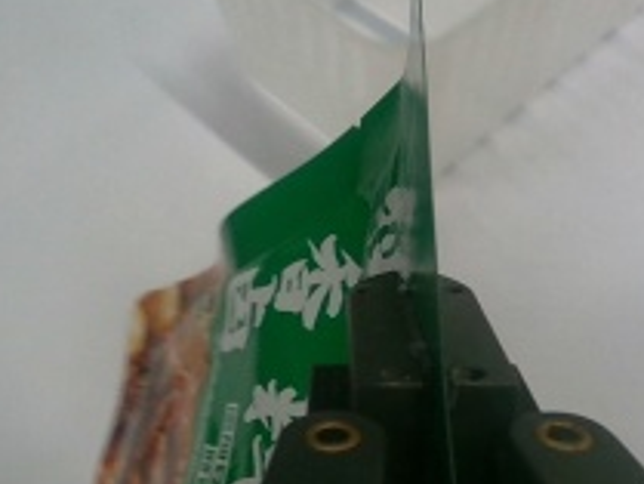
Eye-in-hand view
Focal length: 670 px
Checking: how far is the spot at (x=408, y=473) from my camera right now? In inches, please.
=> 3.1
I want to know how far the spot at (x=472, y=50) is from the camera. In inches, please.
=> 9.8
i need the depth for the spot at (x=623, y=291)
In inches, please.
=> 10.6
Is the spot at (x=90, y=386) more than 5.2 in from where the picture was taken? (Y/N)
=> Y
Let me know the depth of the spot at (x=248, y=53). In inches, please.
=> 13.0
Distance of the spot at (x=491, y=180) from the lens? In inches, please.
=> 12.1
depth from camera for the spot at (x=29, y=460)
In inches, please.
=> 10.2
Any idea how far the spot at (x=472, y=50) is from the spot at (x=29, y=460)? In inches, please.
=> 9.1
